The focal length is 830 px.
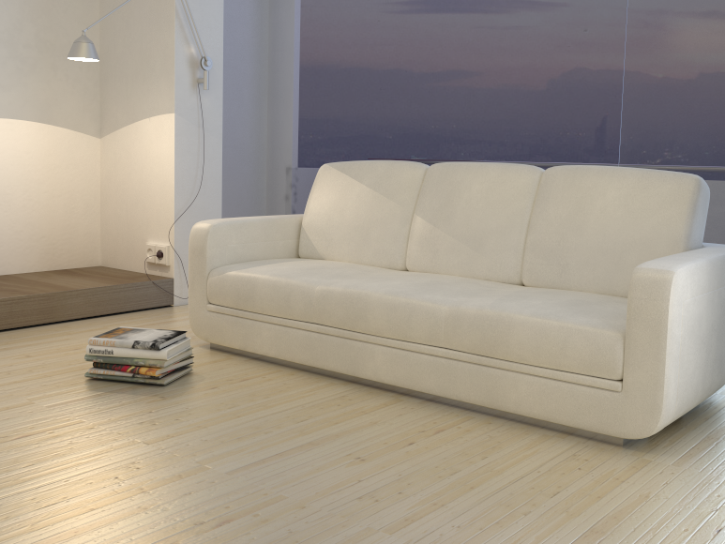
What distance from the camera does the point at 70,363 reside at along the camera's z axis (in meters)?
3.42

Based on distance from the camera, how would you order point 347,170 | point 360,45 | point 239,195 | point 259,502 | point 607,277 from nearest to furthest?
1. point 259,502
2. point 607,277
3. point 347,170
4. point 239,195
5. point 360,45

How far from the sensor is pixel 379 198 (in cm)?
380

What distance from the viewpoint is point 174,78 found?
4.58 meters

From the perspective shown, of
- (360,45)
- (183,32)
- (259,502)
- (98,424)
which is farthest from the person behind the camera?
(360,45)

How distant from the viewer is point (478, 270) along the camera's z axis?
11.2ft

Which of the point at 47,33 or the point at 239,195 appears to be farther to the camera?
the point at 239,195

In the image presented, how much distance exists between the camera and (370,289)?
3132 mm

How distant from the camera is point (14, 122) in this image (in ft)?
15.2

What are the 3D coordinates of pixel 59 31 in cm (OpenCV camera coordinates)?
(-175, -139, 478)

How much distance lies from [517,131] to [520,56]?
98 cm

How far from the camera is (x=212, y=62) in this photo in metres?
4.69

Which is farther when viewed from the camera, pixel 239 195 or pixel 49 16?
pixel 239 195

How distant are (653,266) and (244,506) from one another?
1.36 m

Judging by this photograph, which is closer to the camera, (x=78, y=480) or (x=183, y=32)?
(x=78, y=480)

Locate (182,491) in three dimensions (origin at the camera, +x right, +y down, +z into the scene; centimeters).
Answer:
(-46, 56, 215)

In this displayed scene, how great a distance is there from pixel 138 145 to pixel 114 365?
2.04 m

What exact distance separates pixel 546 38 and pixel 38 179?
307 inches

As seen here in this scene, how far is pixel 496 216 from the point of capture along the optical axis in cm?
341

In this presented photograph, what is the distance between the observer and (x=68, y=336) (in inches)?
154

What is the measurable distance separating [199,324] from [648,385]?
2.03 metres

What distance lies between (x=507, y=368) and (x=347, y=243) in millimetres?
1313

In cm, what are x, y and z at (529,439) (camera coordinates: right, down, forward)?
(52, 52, 261)
